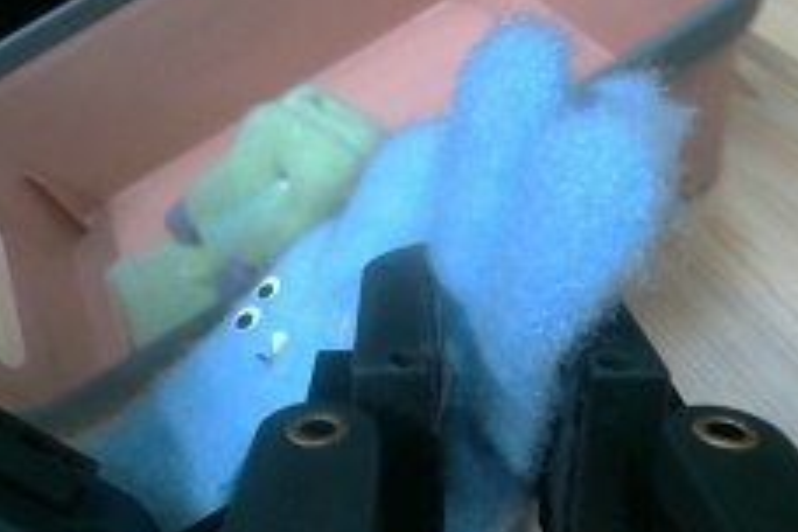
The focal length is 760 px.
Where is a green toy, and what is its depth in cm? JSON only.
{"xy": [274, 183], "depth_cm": 31.4}
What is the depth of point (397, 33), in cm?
37.1
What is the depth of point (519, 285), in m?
0.09
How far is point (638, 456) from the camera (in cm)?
7.7
